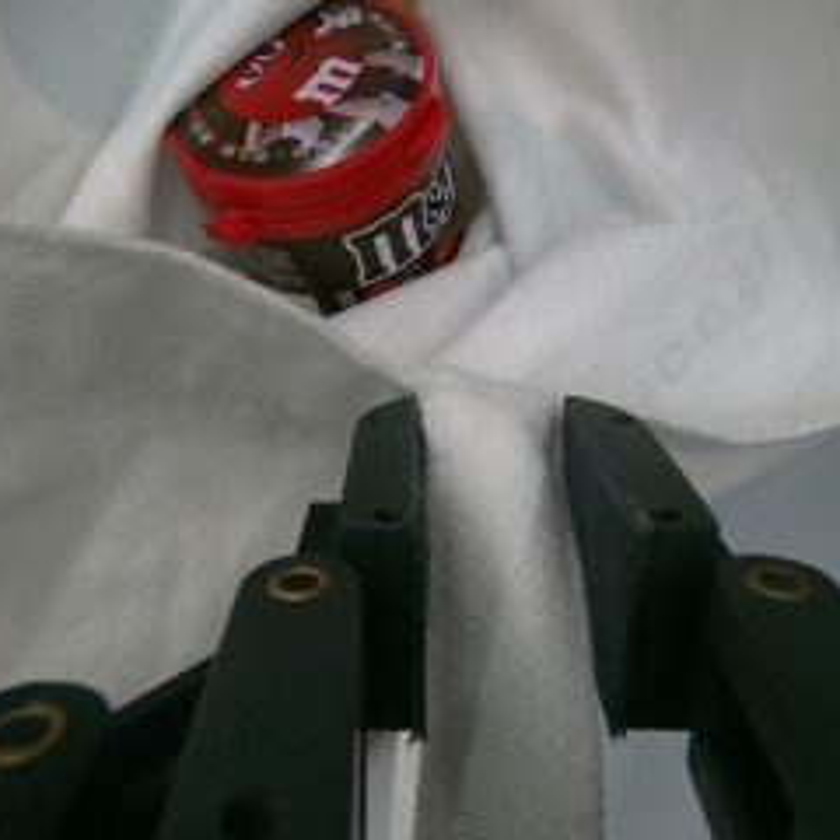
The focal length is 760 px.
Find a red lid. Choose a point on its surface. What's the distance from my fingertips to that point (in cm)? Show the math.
Where the fingertips would meet: at (482, 470), depth ≈ 11.4 cm
Red lid: at (313, 145), depth ≈ 16.2 cm
Ahead = object depth - fingertip depth = 16.2 - 11.4 = 4.8 cm
Right of the fingertips ≈ -3.2 cm
Down from the fingertips ≈ -6.6 cm
Distance = √(ahead² + right² + down²) = √(4.8² + (-3.2)² + (-6.6)²) = 8.8 cm
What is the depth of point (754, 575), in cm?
7.1
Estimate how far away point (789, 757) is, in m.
0.052
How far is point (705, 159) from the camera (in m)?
0.191
